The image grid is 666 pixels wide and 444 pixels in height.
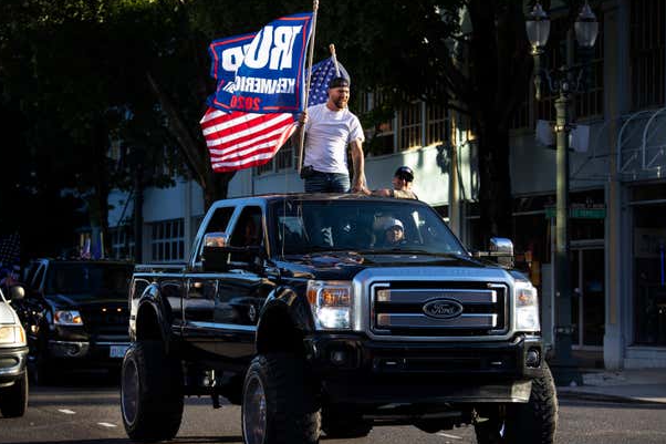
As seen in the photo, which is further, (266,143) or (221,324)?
(266,143)

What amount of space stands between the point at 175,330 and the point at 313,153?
197 cm

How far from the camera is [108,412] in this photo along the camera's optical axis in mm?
16228

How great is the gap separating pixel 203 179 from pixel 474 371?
24558 millimetres

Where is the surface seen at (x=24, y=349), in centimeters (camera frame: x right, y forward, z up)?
(-290, 1460, -120)

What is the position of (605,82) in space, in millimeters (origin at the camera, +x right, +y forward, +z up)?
(4889, 27776, 2499)

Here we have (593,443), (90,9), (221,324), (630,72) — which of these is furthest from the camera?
(90,9)

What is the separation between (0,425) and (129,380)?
2.16 metres

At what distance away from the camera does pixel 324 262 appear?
1009 cm

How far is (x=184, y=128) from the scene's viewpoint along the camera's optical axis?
33.5 metres

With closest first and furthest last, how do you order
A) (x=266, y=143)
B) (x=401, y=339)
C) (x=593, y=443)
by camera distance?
1. (x=401, y=339)
2. (x=593, y=443)
3. (x=266, y=143)

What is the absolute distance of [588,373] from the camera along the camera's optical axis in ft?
81.6

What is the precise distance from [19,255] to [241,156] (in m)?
20.5

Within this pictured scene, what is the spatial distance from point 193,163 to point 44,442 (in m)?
21.2

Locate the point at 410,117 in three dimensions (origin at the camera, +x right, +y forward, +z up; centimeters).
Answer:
(174, 3456, 232)

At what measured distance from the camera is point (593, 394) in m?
20.3

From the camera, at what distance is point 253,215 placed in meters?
11.4

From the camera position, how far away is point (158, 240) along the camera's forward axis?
2025 inches

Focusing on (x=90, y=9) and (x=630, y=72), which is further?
(x=90, y=9)

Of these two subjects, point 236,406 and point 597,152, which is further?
point 597,152

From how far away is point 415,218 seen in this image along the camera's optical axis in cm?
1129

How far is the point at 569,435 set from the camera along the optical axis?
13978 millimetres

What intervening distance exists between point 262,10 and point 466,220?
7.71 meters
